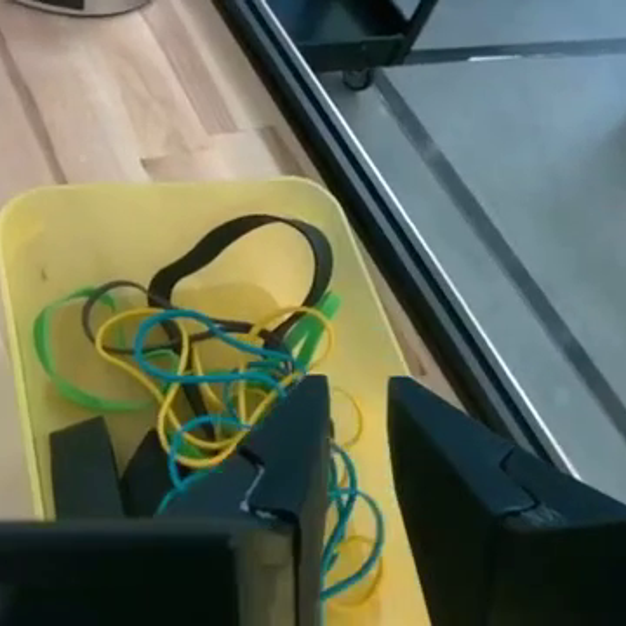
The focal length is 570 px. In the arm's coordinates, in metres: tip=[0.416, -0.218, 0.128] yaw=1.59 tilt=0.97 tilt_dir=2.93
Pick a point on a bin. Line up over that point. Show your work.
Bin: at (25, 244)
Going straight down, the gripper lands at: (234, 540)
Gap right in the image ≈ -0.090 m
Gap up in the image ≈ 0.079 m
Image right, in the arm's axes = (cos(yaw), sin(yaw)) = (cos(1.59), sin(1.59)) = (-0.019, 1.000)
Image up, in the arm's axes = (-sin(yaw), cos(yaw)) = (-1.000, -0.019)
Move = gap right × image right + gap up × image up = -0.090 × (-0.019, 1.000) + 0.079 × (-1.000, -0.019) = (-0.077, -0.092) m
Target = tip + move = (0.416, -0.218) + (-0.077, -0.092) = (0.339, -0.310) m
Length of the move = √((-0.077)² + (-0.092)²) = 0.120 m
Lined up to begin with (within 0.02 m)? 0.120 ≥ 0.02, so no
